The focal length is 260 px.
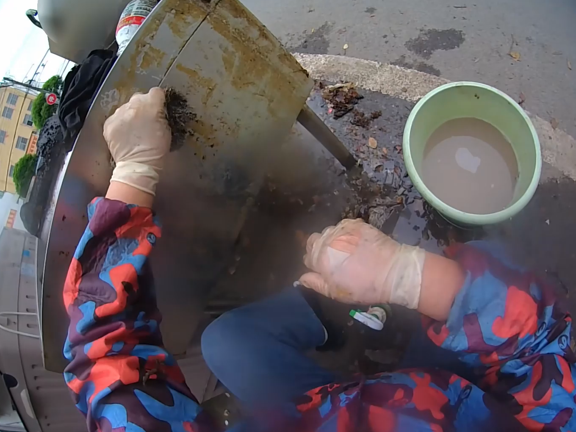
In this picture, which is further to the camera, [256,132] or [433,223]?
[433,223]

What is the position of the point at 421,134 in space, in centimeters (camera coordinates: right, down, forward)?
(31.3, -19.0, 52.9)

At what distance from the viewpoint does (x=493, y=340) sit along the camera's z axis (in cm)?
16.7

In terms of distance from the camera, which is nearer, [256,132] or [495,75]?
[256,132]

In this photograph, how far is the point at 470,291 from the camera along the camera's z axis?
18.8cm

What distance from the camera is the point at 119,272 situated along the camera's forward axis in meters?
0.226

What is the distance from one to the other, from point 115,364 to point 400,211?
80.5 cm

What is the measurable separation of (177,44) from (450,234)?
814 millimetres

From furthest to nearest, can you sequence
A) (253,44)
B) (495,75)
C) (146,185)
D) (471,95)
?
(495,75) > (471,95) > (253,44) > (146,185)

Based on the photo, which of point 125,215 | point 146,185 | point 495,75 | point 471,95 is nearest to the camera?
point 125,215

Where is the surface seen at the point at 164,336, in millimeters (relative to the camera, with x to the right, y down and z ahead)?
(-272, 268, 483)

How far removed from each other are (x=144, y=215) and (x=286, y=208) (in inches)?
30.22

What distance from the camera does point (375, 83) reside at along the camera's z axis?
0.902 meters

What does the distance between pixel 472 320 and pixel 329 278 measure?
153 mm

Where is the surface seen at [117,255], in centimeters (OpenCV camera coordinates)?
(-18.9, 4.4, 24.0)

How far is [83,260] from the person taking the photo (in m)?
0.211

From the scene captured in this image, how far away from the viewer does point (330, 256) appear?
247 mm

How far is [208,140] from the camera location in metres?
0.412

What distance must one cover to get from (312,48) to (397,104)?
61.8 cm

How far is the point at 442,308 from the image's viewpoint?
0.200m

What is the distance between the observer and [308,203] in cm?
97.8

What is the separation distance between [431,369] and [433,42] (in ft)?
3.703

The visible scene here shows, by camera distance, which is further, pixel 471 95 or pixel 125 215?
pixel 471 95
